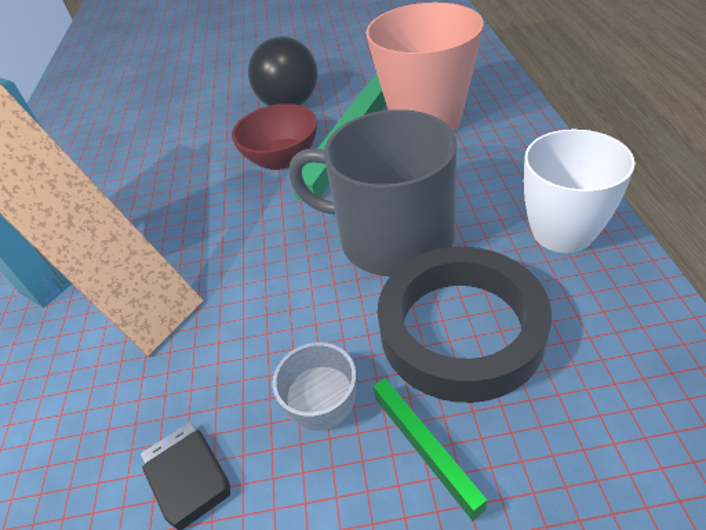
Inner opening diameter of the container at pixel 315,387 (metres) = 0.044
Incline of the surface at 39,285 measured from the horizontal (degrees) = 90
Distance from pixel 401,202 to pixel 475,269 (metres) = 0.070
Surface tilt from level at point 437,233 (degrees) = 90
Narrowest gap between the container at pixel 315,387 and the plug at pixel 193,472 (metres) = 0.045
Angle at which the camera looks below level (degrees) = 46
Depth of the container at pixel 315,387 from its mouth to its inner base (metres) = 0.020
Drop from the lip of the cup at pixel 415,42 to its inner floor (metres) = 0.090
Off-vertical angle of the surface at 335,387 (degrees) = 90
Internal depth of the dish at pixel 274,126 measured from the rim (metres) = 0.028
